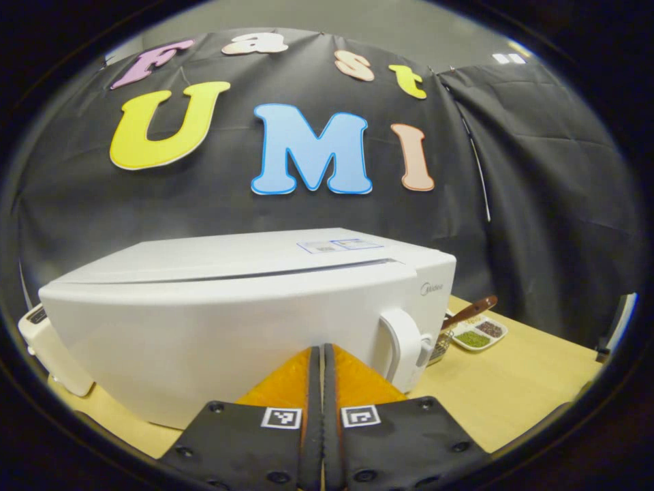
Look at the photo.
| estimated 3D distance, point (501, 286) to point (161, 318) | 117.6 cm |
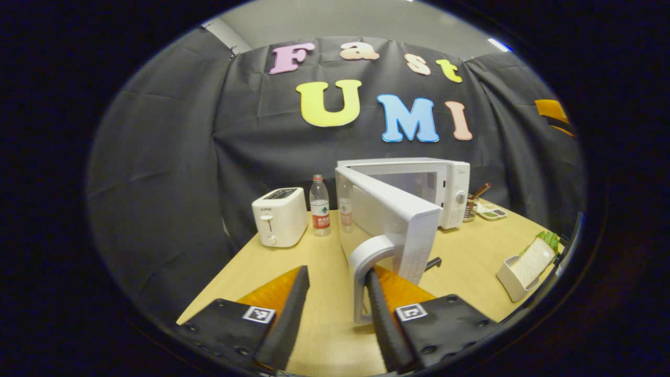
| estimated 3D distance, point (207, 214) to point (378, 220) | 82.6 cm |
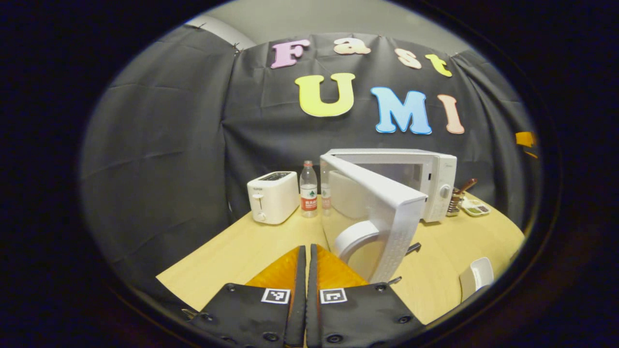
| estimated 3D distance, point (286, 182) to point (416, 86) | 100.3 cm |
